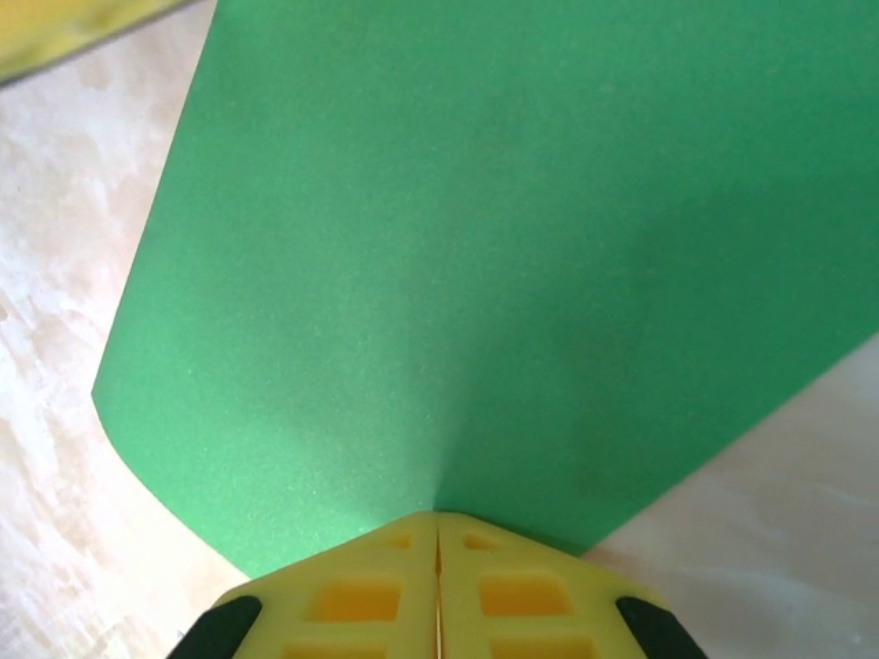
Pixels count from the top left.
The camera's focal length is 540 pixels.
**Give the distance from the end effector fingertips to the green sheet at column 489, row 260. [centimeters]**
approx 5.0 cm

